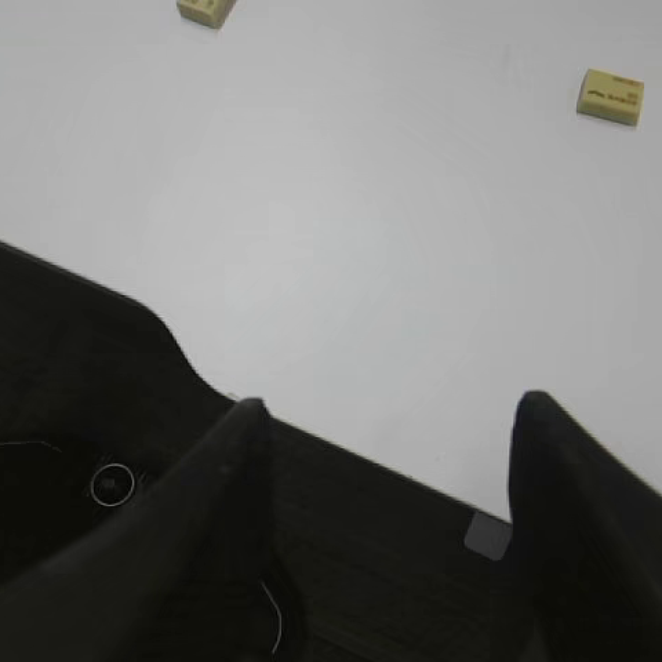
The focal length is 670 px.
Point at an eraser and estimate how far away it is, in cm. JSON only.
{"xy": [611, 97], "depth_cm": 36.2}
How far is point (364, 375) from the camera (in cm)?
31.8
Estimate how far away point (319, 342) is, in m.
0.322
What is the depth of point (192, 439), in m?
0.982
